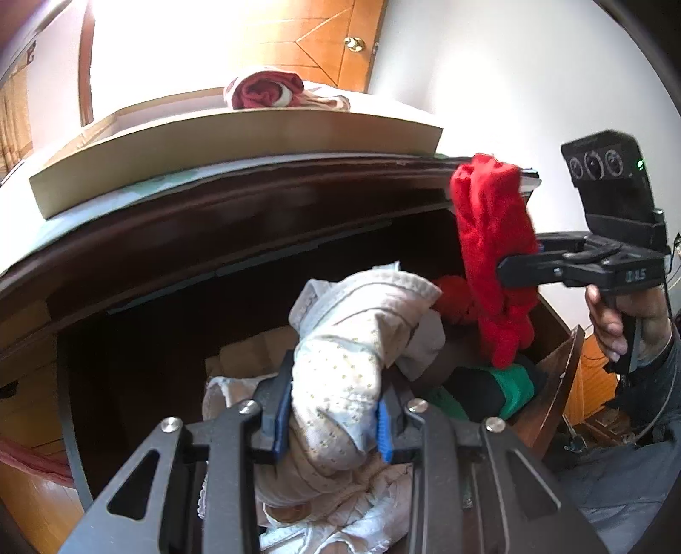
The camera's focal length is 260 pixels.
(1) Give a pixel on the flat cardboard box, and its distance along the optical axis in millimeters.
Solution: 238,141, 116 mm
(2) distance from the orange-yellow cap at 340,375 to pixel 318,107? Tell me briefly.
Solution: I don't see an orange-yellow cap.
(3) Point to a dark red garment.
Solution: 264,89
